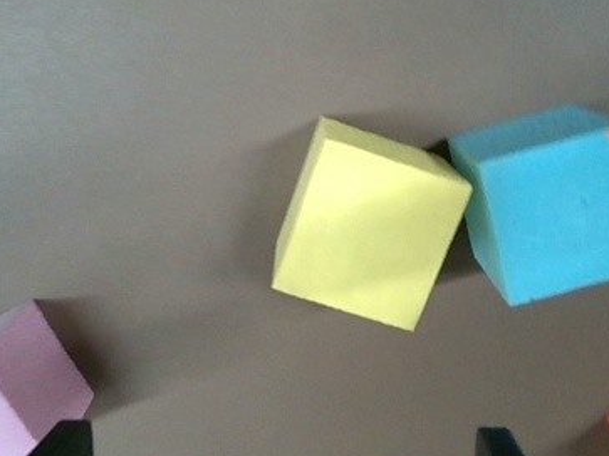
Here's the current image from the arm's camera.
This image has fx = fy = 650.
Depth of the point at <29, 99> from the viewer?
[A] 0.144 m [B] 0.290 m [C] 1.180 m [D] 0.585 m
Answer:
B
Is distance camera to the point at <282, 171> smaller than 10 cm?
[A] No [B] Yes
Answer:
A
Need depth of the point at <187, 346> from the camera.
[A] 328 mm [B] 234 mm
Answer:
A
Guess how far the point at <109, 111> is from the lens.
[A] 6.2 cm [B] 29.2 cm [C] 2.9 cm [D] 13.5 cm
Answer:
B
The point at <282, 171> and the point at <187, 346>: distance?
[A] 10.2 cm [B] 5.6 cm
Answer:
A
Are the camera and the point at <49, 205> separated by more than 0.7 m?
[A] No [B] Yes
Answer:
A
